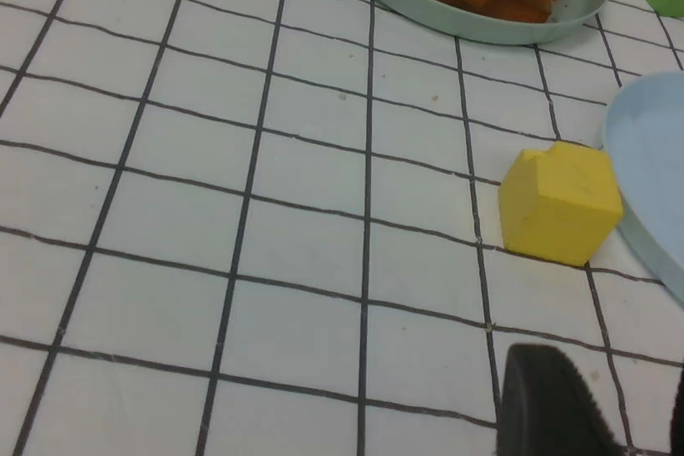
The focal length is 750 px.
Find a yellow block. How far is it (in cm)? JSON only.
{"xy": [558, 202], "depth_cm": 29.9}
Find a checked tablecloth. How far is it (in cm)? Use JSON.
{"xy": [128, 235], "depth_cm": 27.1}
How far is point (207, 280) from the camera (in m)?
0.267
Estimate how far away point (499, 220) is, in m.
0.334
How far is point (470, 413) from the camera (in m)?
0.258
